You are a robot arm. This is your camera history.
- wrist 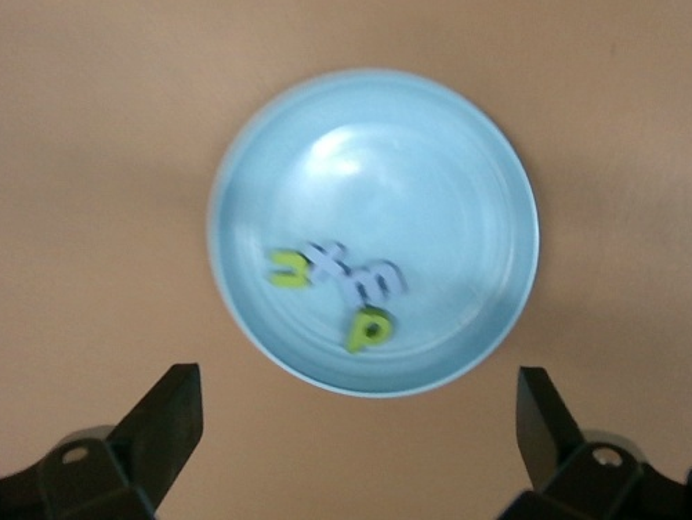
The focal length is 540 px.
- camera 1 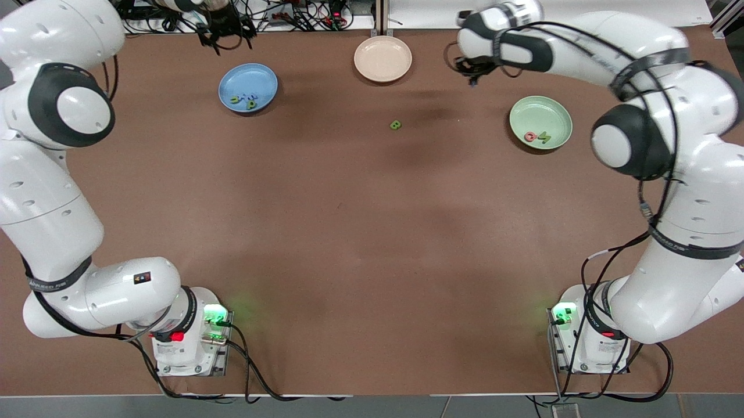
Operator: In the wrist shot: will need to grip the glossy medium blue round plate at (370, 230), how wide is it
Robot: 20.0 centimetres
